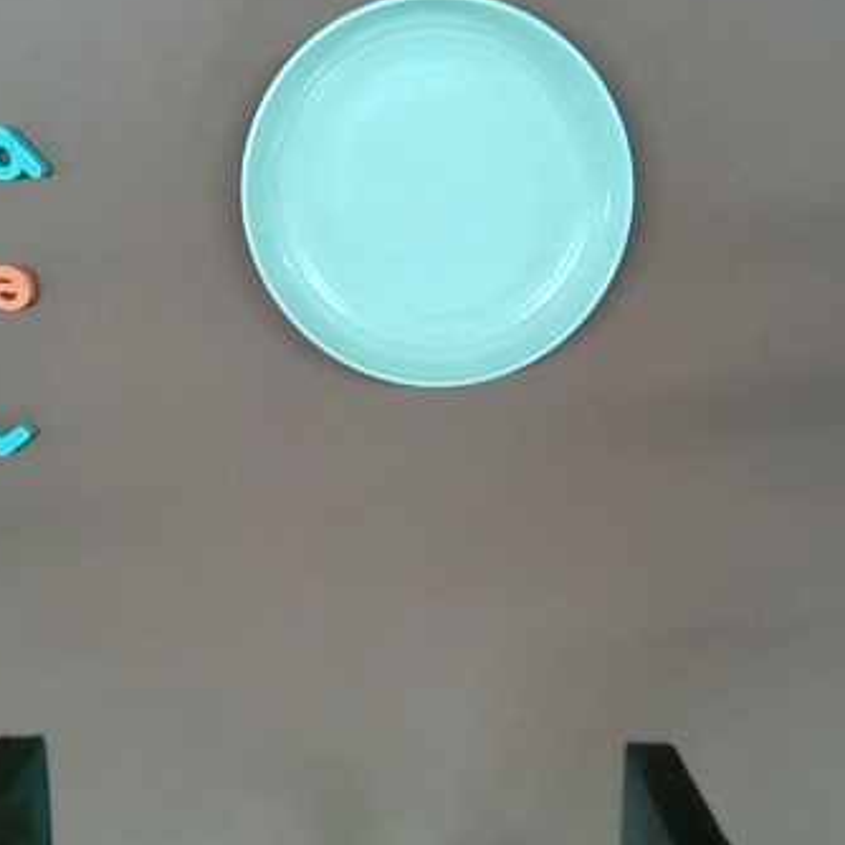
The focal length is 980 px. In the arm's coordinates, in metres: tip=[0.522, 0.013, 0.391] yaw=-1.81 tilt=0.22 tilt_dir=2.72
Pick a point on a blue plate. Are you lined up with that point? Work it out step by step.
Blue plate: pixel (441, 178)
Going straight down, the gripper lands at: (411, 286)
Offset right in the picture: about 0.017 m
Offset up in the picture: about 0.058 m
Picture right, in the arm's axes = (cos(yaw), sin(yaw)) = (cos(-1.81), sin(-1.81)) = (-0.237, -0.972)
Picture up, in the arm's axes = (-sin(yaw), cos(yaw)) = (0.972, -0.237)
Move = offset right * picture right + offset up * picture up = 0.017 * (-0.237, -0.972) + 0.058 * (0.972, -0.237) = (0.052, -0.030) m
Target = tip + move = (0.522, 0.013) + (0.052, -0.030) = (0.574, -0.017) m
Distance to move = sqrt(0.052^2 + (-0.030)^2) = 0.060 m
Lined up (within 0.02 m)? 0.060 >= 0.02, so no
